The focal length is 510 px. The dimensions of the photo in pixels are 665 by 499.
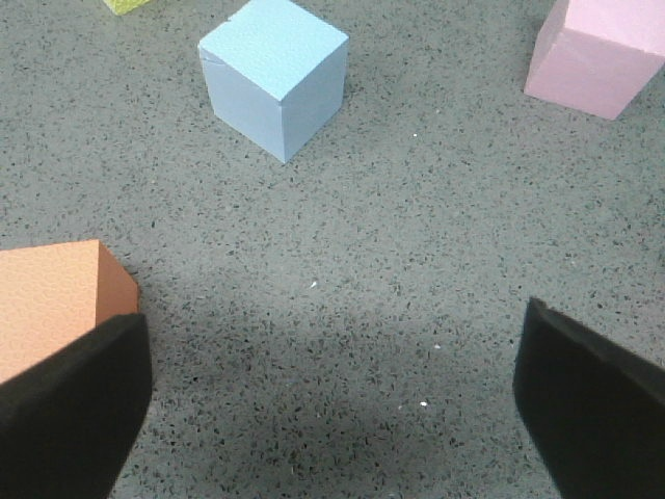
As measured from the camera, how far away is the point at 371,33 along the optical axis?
1.213ft

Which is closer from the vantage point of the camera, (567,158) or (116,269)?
(116,269)

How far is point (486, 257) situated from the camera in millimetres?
297

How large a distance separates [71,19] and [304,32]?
187mm

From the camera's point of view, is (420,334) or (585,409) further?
(420,334)

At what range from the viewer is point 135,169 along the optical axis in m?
0.308

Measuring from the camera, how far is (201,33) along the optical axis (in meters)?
0.360

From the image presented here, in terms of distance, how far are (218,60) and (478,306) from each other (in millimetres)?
195

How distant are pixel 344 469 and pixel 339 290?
89 millimetres

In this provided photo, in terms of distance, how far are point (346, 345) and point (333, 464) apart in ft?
0.185

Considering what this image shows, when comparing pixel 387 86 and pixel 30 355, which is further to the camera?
pixel 387 86

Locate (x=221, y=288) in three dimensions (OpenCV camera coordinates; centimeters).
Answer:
(-6.1, 3.4, 27.9)

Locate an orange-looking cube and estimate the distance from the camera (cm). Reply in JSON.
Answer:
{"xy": [57, 301], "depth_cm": 20.9}

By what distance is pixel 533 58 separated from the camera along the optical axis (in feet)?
1.171

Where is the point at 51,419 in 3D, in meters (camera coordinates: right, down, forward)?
(-0.039, 0.026, 0.070)

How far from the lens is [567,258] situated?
0.982 feet

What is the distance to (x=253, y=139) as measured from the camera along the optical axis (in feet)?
1.052

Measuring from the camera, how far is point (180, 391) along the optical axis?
0.255 metres
